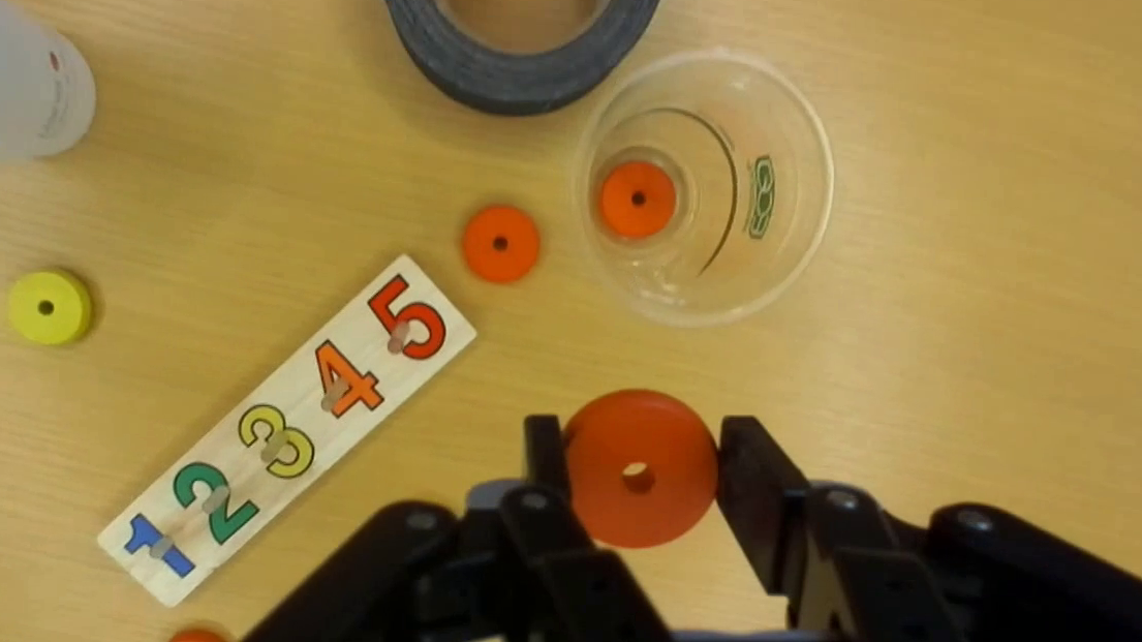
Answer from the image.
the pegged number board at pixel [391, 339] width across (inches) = 2.1
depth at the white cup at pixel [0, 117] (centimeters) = 27.9
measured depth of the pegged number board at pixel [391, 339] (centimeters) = 37.2
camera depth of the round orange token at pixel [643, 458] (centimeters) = 16.7
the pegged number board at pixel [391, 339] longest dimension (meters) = 0.215
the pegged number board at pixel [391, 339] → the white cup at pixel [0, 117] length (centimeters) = 17.8
